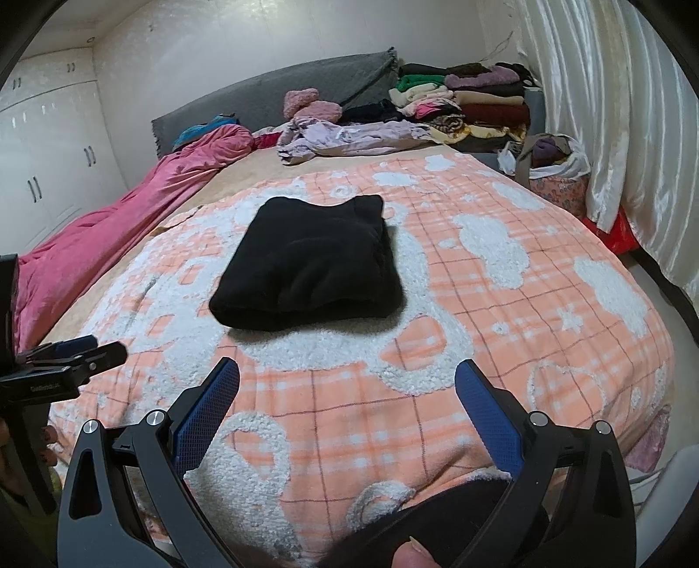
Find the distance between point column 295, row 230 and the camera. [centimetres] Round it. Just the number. 31
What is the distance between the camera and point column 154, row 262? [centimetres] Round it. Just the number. 49
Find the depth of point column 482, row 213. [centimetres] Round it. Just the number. 39
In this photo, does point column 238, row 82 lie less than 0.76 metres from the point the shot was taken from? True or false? False
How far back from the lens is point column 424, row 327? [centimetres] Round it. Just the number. 24
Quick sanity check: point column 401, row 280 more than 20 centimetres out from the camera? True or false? True
